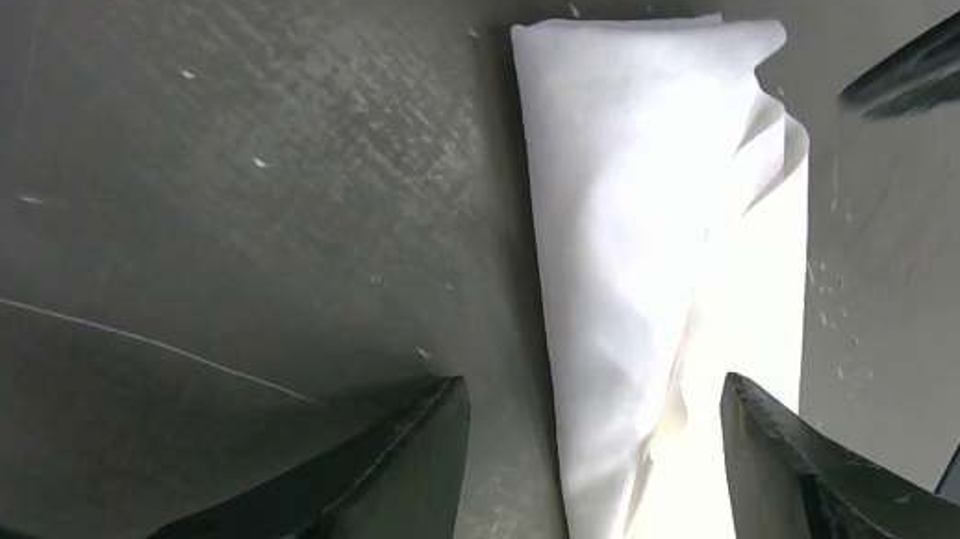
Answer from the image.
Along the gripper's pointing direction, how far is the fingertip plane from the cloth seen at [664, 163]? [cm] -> Estimated 3.4 cm.
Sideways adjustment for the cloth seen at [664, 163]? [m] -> Just about 0.014 m to the right.
